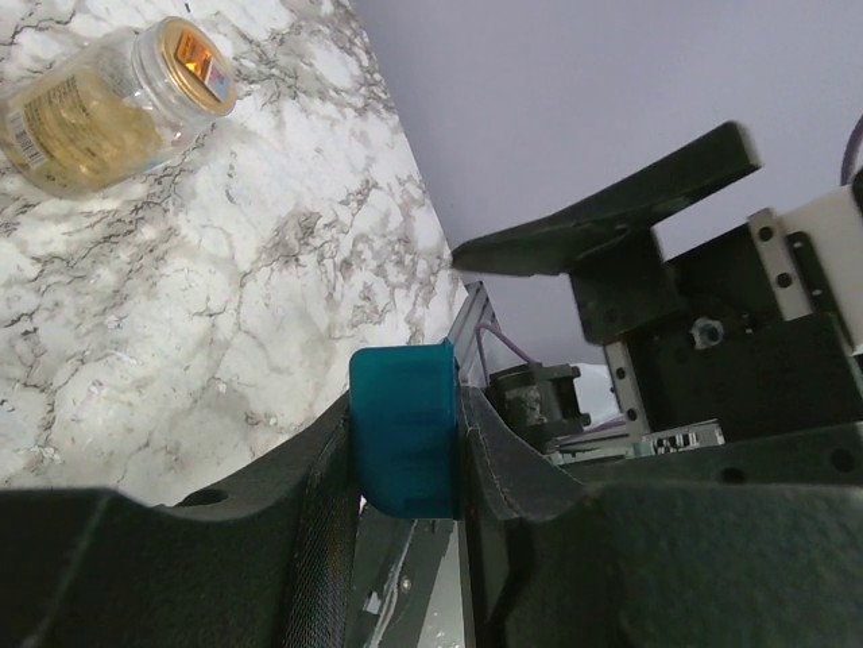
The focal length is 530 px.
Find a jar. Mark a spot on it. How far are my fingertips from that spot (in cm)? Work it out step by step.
Where the fingertips would meet: at (410, 397), depth ≈ 14.9 cm
Jar: at (130, 101), depth ≈ 20.5 cm
Ahead = object depth - fingertip depth = 20.5 - 14.9 = 5.6 cm
Right of the fingertips ≈ -11.3 cm
Down from the fingertips ≈ -10.8 cm
Distance = √(ahead² + right² + down²) = √(5.6² + (-11.3)² + (-10.8)²) = 16.6 cm
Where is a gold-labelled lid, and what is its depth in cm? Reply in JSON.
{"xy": [198, 70], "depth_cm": 21.0}
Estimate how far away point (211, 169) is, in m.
0.342
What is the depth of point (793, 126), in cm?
62.6
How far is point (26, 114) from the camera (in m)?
0.217
